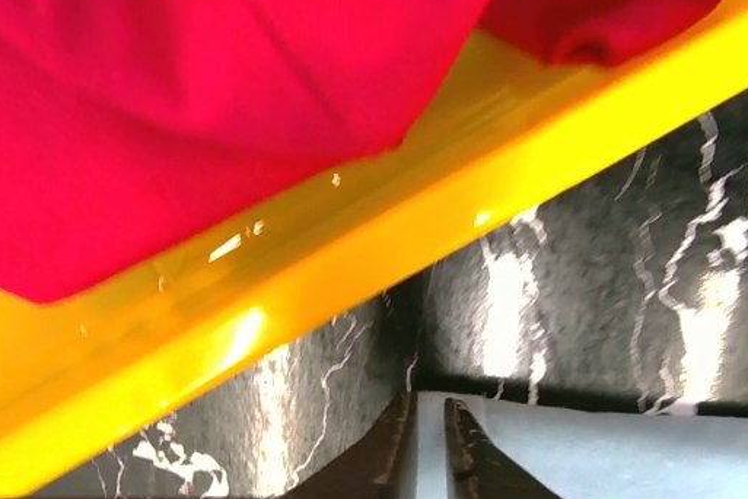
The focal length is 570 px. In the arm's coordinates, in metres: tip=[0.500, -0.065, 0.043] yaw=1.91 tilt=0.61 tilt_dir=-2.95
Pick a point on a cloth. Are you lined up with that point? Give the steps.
Cloth: pixel (142, 111)
Where the gripper would land, going straight down: (423, 377)
Offset right in the picture ≈ -0.046 m
Offset up in the picture ≈ 0.067 m
Picture right, in the arm's axes = (cos(yaw), sin(yaw)) = (cos(1.91), sin(1.91)) = (-0.333, 0.943)
Picture up, in the arm's axes = (-sin(yaw), cos(yaw)) = (-0.943, -0.333)
Move = offset right × picture right + offset up × picture up = -0.046 × (-0.333, 0.943) + 0.067 × (-0.943, -0.333) = (-0.048, -0.066) m
Target = tip + move = (0.500, -0.065) + (-0.048, -0.066) = (0.452, -0.131) m
Distance to move = √((-0.048)² + (-0.066)²) = 0.082 m
Lined up (within 0.02 m)? 0.082 ≥ 0.02, so no
